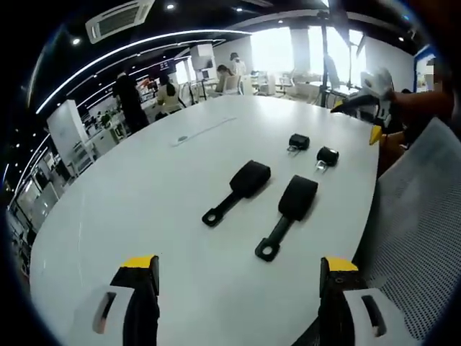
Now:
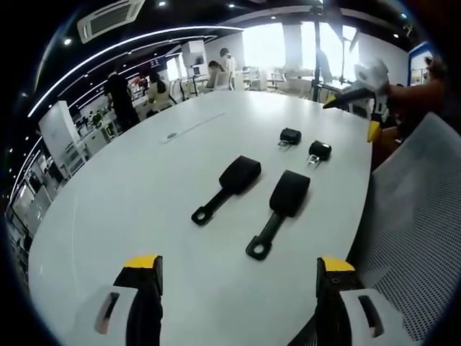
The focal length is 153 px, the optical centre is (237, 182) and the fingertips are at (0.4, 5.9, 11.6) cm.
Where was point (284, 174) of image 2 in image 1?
[292, 179]
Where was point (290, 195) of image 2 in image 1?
[299, 199]
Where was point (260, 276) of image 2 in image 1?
[268, 277]
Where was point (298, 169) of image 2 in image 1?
[306, 174]
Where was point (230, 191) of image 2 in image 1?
[240, 194]
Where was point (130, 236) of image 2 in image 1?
[137, 236]
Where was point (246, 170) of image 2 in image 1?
[256, 174]
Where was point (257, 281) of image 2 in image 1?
[265, 281]
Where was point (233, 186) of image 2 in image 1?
[243, 189]
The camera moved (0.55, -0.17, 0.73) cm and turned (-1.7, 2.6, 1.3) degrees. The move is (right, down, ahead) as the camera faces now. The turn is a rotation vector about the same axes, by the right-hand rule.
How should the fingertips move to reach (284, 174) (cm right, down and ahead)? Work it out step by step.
Same point in image 1: (292, 179)
Lens distortion: small
With the camera's turn undone = (292, 179) rotated by (1.7, -2.6, -1.3) degrees = (284, 173)
Shift in y = 173 - 174 = -1 px, too small to triangulate
Depth ≈ 24.5 cm
Right of the camera ≈ 7.7 cm
Down from the camera ≈ -1.4 cm
Offset = (right, down, depth) - fingertips = (7.7, -1.4, 24.5) - (0.4, 5.9, 11.6) = (7.3, -7.3, 12.9) cm
Between the fingers? no
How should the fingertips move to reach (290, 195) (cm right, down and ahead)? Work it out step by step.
Same point in image 1: (299, 199)
Lens distortion: small
With the camera's turn undone = (299, 199) rotated by (1.7, -2.6, -1.3) degrees = (291, 193)
Shift in y = 193 - 195 = -2 px, too small to triangulate
Depth ≈ 21.7 cm
Right of the camera ≈ 7.9 cm
Down from the camera ≈ 1.8 cm
Offset = (right, down, depth) - fingertips = (7.9, 1.8, 21.7) - (0.4, 5.9, 11.6) = (7.5, -4.1, 10.1) cm
Between the fingers? no
